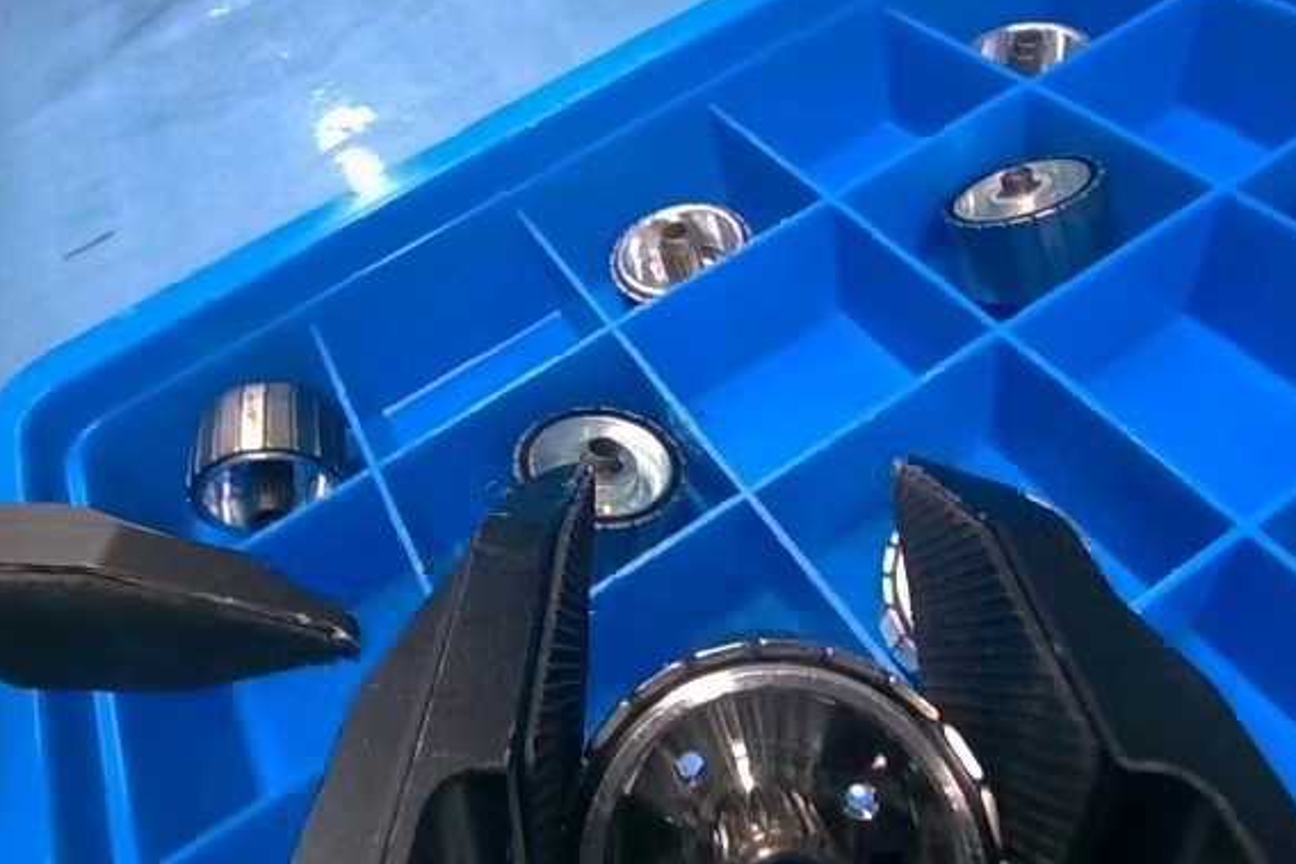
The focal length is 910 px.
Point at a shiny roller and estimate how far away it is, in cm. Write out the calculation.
Position in the image: (786, 801)
Endpoints: (585, 789), (984, 789)
Size in the image = 984 − 585 = 399 px
Physical size ≈ 3.2 cm
Depth = focal length × physical size / size in the image = 910 × 3.2 / 399 = 7.3 cm
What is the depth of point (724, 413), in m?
0.22
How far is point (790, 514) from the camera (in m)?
0.17
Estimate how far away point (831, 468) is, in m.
0.17
